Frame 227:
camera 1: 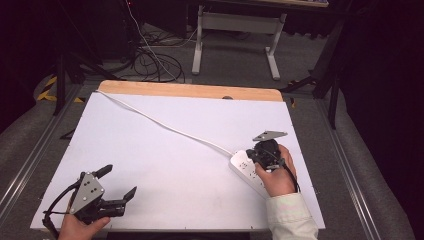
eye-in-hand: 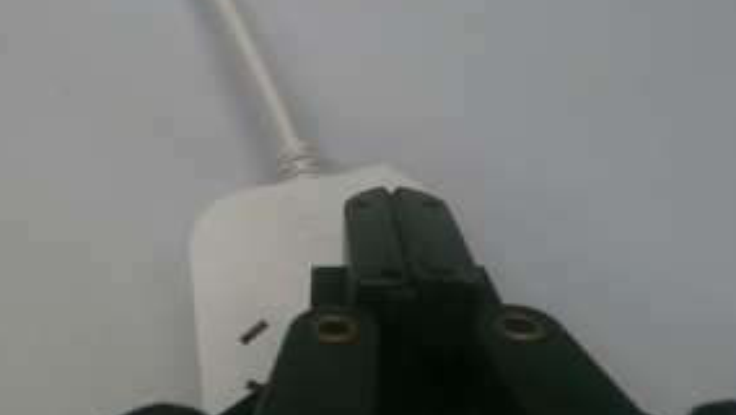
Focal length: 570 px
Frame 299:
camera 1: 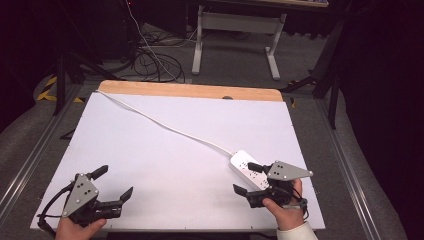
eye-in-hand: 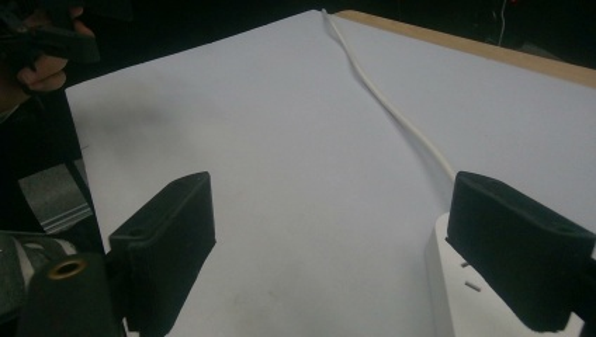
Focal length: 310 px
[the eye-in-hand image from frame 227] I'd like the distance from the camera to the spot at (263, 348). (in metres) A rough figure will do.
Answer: About 0.13 metres.
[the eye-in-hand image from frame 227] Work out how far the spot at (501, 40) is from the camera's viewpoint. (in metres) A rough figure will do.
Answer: About 0.21 metres.
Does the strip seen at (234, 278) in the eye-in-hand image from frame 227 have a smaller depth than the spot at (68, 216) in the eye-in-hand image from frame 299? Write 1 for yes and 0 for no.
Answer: 1
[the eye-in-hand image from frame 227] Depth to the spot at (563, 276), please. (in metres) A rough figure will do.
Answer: About 0.18 metres.
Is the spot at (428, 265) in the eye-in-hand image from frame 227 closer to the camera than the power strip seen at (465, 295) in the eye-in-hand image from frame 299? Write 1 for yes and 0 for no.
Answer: 1
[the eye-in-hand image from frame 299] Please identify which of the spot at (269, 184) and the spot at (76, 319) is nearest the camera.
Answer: The spot at (76, 319).
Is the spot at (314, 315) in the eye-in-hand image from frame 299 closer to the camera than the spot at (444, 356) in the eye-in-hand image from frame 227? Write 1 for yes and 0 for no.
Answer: 0
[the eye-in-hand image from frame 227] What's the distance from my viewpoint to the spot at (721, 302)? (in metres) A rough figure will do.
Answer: About 0.18 metres.
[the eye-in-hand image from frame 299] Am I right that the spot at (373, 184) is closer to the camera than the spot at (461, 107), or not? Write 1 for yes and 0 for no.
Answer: 1
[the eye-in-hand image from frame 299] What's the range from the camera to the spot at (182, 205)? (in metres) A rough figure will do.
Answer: About 0.07 metres.
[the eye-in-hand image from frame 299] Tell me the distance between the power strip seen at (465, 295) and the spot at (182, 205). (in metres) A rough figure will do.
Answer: About 0.15 metres.
